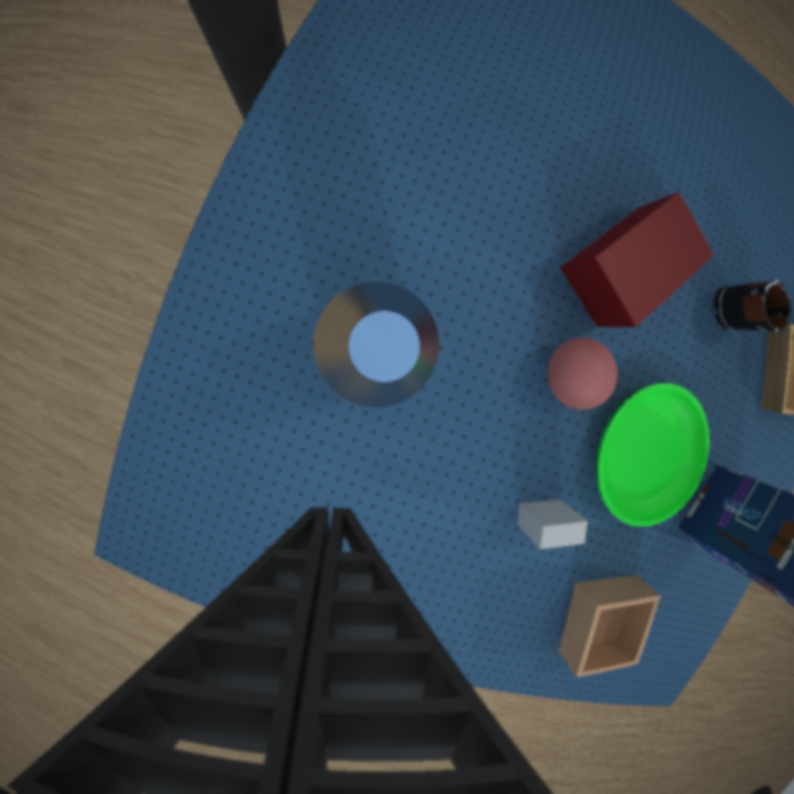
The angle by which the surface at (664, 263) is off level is 0°.
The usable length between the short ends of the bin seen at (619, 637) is 7.5 cm.
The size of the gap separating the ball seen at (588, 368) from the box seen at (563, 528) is 8.6 cm.
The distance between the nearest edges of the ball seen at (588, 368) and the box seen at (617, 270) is 1.9 cm.
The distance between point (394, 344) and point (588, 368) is 19.1 cm.
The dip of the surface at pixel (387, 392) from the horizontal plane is 58°.
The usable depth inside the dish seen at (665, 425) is 1.8 cm.
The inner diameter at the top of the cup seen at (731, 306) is 4.2 cm.
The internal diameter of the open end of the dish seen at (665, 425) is 12.5 cm.
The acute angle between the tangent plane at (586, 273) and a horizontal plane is 90°.
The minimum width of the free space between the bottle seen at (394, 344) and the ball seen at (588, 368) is 10.9 cm.
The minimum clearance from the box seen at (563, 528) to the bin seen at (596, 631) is 7.7 cm.
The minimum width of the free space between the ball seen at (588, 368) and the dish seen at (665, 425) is 2.6 cm.
